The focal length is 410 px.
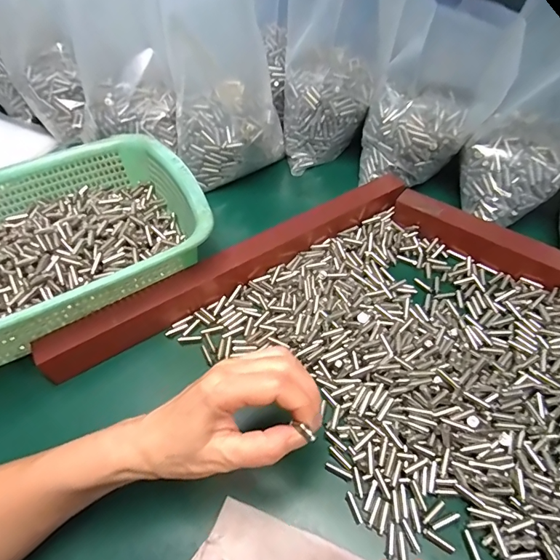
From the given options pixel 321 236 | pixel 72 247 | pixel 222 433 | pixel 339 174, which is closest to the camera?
pixel 222 433

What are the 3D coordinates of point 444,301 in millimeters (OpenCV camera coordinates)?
(159, 20, 394)

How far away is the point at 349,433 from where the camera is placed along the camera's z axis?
321 millimetres

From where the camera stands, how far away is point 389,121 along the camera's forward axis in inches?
18.12

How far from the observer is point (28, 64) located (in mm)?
572

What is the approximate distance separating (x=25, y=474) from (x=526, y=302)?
422 mm

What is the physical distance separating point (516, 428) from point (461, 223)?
0.206 m

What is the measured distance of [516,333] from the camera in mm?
369

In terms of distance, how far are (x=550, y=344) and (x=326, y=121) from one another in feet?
1.124

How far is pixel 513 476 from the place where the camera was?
0.292 m

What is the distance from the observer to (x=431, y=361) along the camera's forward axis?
34.3 cm

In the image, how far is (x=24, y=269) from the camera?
0.391 meters

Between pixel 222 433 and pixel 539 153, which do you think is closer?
pixel 222 433

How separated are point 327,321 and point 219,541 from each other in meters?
0.184

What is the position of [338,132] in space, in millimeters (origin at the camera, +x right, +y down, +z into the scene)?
(74, -187, 513)

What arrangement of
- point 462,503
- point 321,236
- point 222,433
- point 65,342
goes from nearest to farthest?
point 222,433 → point 462,503 → point 65,342 → point 321,236

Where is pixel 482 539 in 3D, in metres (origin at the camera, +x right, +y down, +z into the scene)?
(0.137, 0.175, 0.277)

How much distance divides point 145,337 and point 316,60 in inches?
15.11

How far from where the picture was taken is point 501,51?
36.8 cm

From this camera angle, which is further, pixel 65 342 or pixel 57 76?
pixel 57 76

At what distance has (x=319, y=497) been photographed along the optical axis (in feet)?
1.077

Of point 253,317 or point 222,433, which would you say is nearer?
point 222,433

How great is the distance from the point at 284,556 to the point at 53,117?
1.953 feet
